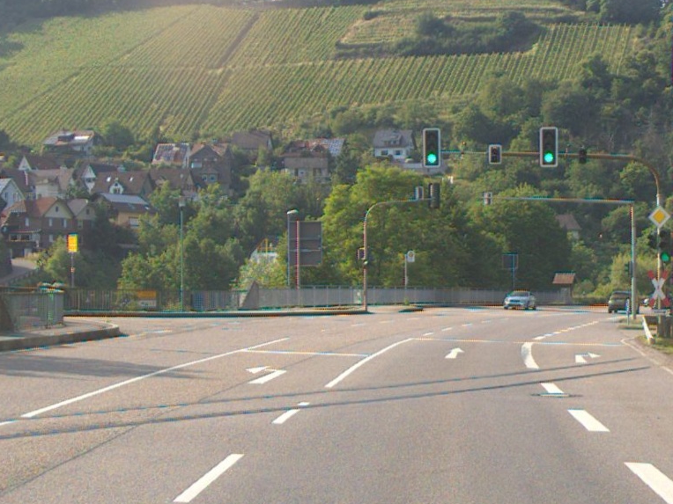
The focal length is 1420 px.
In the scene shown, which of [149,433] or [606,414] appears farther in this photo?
[606,414]

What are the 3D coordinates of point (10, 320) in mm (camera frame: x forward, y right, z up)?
(35259, -7901, -1610)

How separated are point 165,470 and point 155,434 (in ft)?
9.42

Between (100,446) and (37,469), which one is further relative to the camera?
(100,446)

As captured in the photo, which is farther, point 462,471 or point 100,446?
point 100,446

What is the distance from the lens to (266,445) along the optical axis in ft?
46.5

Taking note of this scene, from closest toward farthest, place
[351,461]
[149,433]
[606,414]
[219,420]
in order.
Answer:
1. [351,461]
2. [149,433]
3. [219,420]
4. [606,414]

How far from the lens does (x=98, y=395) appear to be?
20.6 m

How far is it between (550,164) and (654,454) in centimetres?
3570

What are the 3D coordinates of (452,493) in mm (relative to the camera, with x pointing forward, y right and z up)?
(10970, 901, -1783)

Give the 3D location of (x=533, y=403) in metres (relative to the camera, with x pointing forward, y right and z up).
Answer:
(20.36, 2.85, -2.08)

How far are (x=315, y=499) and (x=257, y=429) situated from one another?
202 inches

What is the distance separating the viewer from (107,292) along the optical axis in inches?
2401

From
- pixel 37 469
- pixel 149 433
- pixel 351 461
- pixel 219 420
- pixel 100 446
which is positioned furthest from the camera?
pixel 219 420

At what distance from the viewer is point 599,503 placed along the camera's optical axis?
10656 millimetres

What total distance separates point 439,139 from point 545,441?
118ft

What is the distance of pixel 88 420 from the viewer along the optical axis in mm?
16741

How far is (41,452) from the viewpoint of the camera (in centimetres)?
1337

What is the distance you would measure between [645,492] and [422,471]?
1.95 m

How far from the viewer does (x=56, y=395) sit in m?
20.5

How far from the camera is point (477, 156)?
49858 millimetres

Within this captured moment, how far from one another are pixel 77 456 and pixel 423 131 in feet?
124

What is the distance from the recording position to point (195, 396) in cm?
2082
